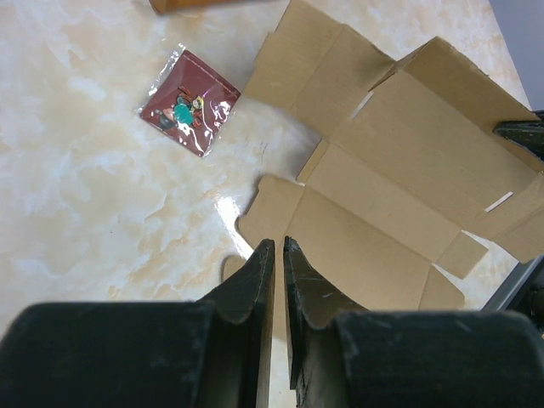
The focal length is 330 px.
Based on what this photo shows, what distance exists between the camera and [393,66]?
0.876ft

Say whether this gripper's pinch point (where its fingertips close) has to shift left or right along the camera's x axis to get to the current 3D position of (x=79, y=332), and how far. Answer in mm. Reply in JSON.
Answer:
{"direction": "left", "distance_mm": 21}

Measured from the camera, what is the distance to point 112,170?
25.1 centimetres

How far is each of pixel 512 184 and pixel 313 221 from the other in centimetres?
18.6

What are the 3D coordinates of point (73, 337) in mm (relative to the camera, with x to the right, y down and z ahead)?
(-20, 13, 32)

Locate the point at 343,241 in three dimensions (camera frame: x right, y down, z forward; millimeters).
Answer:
(69, 38, 340)

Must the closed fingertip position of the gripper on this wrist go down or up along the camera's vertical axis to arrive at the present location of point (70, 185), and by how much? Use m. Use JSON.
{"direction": "up", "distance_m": 0.033}

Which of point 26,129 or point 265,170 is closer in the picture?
point 26,129

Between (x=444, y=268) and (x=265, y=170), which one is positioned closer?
(x=265, y=170)

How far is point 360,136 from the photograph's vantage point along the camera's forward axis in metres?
0.31

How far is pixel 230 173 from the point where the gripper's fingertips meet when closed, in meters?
0.16

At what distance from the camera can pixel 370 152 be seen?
0.32 metres

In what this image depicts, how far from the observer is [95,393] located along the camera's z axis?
0.03m

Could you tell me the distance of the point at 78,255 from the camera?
0.23m

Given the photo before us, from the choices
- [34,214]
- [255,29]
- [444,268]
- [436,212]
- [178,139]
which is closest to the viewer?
[34,214]

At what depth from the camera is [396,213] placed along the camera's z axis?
1.151 feet

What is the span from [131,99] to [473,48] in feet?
1.72

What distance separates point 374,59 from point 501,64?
0.43m

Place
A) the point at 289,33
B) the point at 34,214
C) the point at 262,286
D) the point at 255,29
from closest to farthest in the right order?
the point at 262,286
the point at 34,214
the point at 289,33
the point at 255,29

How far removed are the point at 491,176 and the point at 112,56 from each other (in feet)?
1.13

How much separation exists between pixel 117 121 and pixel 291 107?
147 mm

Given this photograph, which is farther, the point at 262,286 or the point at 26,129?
the point at 26,129

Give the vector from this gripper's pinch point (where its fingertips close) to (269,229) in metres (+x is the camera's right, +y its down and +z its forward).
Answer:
(-0.007, 0.004, 0.158)

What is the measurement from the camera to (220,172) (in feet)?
0.96

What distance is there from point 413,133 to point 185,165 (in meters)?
0.20

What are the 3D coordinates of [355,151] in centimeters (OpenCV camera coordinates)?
(7.8, -5.2, 32.6)

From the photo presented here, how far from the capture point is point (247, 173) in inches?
12.00
